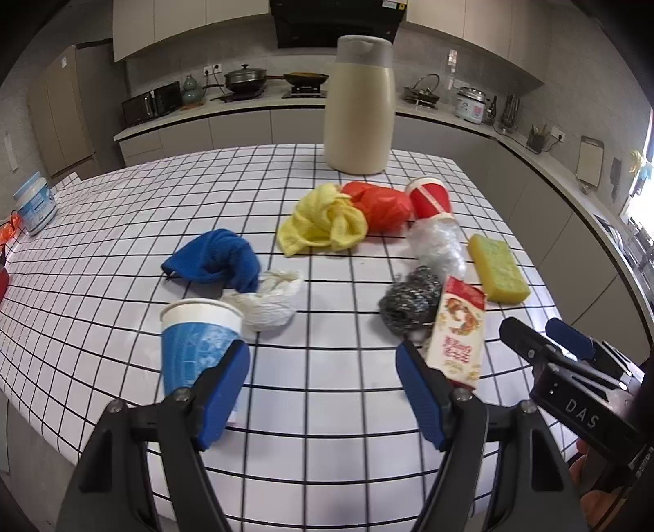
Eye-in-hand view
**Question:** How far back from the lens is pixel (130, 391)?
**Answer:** 7in

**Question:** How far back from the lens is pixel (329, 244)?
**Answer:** 11in

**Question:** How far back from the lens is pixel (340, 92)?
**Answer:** 13in

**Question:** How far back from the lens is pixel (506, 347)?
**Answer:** 8in

